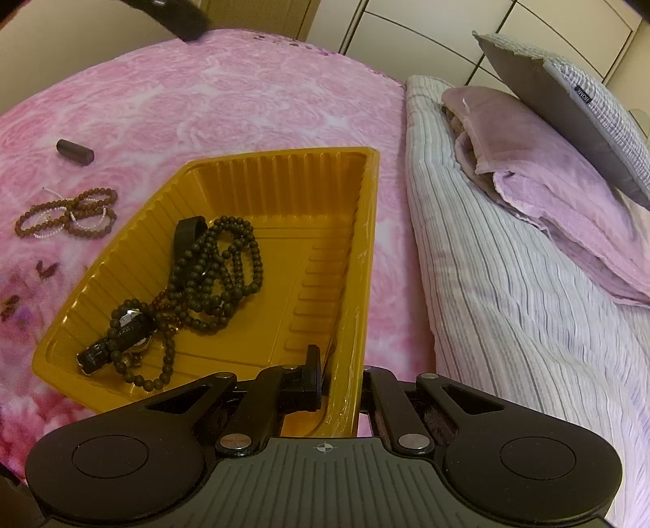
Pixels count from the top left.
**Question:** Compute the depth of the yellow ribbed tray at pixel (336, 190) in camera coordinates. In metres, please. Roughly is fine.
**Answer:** Approximately 0.25 m.

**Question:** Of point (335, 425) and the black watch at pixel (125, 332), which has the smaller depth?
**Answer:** Point (335, 425).

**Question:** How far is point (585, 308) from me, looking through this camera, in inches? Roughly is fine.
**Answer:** I'd say 9 in.

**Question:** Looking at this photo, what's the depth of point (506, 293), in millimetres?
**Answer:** Point (506, 293) sits about 234 mm away.

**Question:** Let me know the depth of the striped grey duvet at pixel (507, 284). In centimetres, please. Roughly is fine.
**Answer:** Roughly 24 cm.

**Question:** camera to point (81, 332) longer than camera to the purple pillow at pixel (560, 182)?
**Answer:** No.

